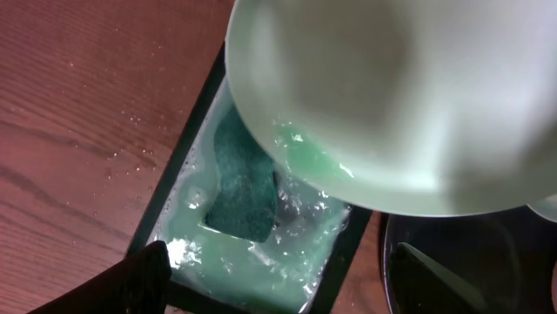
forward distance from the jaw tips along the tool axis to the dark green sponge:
16.6cm
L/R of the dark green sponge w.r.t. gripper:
left
